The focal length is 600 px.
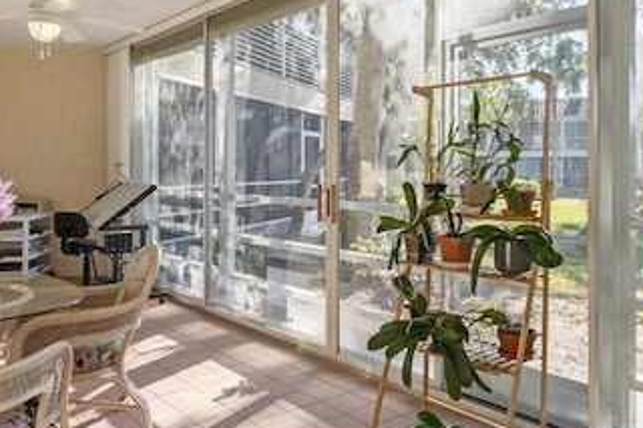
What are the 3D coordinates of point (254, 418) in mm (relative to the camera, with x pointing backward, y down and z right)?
(-3225, 1046, -329)

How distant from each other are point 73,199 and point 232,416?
15.9 feet

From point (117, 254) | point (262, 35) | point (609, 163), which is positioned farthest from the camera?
point (117, 254)

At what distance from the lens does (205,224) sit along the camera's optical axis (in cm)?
563

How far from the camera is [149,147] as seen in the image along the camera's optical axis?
21.8 ft

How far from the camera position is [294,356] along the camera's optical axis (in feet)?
14.0

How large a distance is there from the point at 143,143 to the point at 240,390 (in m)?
3.86

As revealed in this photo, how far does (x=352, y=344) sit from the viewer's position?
4000 mm

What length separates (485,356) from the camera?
101 inches

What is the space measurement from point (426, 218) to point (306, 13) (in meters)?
2.31

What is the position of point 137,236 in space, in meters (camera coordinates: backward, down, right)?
(-6.68, 0.22, -1.92)

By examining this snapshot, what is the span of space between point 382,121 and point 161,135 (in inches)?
135

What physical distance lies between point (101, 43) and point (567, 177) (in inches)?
227

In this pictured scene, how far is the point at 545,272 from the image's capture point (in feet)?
7.95

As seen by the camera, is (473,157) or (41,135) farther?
(41,135)

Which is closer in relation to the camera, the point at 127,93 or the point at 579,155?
the point at 579,155

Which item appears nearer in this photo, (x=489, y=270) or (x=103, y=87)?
(x=489, y=270)

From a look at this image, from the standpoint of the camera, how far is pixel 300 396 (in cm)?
352

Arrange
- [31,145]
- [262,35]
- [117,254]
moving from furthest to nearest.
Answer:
[31,145]
[117,254]
[262,35]

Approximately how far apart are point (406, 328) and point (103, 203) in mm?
3979

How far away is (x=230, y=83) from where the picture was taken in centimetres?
527

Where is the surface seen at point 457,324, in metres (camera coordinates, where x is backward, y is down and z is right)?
(-2.44, 0.45, 0.56)

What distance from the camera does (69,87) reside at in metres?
7.19
